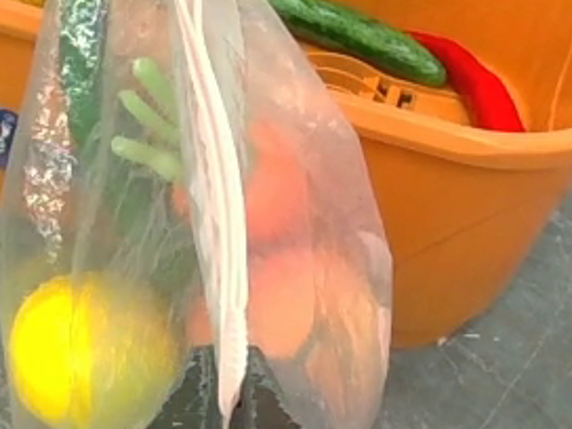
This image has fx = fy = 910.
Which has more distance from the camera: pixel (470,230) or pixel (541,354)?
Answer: Pixel (541,354).
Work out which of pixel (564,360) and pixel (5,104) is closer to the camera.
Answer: Pixel (5,104).
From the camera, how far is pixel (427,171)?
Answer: About 35.4 cm.
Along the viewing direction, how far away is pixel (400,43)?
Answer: About 57.7 cm.
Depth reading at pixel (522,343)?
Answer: About 48.8 cm.
